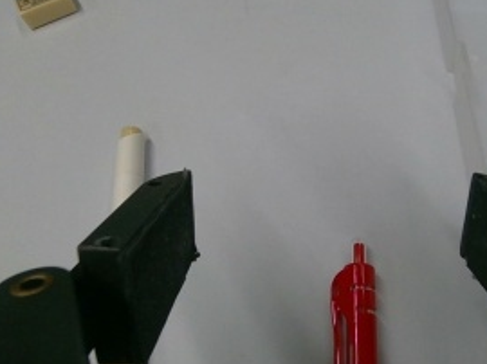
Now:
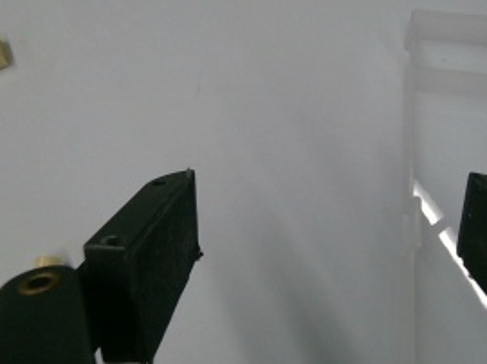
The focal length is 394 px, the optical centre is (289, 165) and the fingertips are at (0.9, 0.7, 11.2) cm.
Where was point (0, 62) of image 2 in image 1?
[71, 7]
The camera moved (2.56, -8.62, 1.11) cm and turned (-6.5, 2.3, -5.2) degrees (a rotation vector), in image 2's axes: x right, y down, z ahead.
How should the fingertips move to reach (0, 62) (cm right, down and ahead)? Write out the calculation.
In image 1: (71, 7)
Lens distortion: small
Without the rotation = (71, 7) rotated by (6.5, -2.3, 5.2) degrees = (55, -74)
Parallax in y = -74 - 62 = -136 px
Pixels from centre = -74 - 165 = -239 px
Depth = (focal length · move down - pixels from centre · move ahead) / parallax = (394 · (-8.62) - (-239) · 1.11) / (-136) = (-3396.28 - (-265.29)) / (-136) = -3130.99 / (-136) = 23.0 cm
Right of the camera ≈ -17.1 cm
Down from the camera ≈ -6.1 cm
From the fingertips = (right, down, depth) - fingertips = (-17.1, -6.1, 23.0) - (0.9, 0.7, 11.2) = (-18.0, -6.8, 11.8) cm
Would the fingertips close on that exact spot? no
